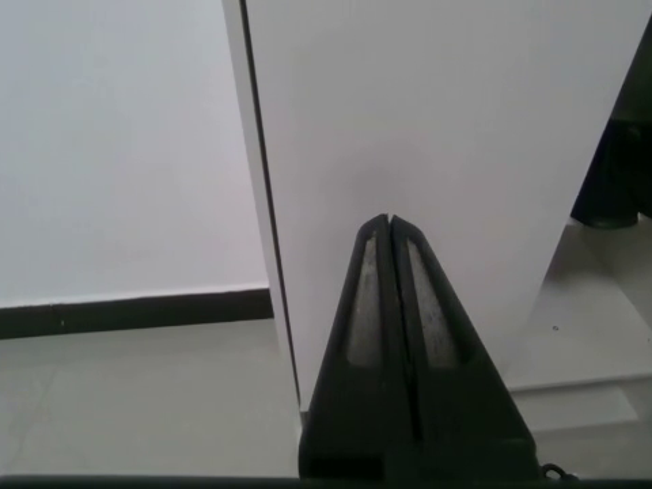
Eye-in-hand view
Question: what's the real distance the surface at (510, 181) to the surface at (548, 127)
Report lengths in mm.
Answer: 38

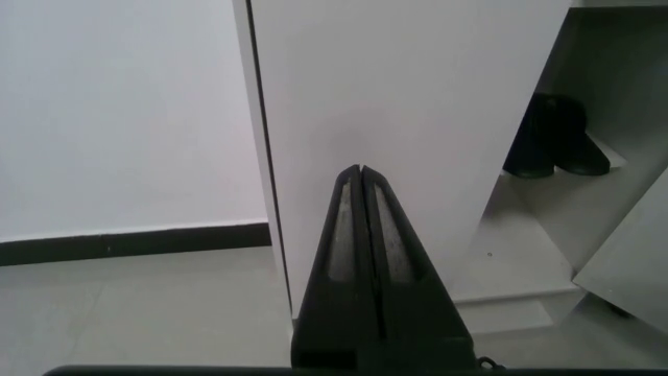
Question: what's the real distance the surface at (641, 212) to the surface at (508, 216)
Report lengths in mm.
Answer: 209

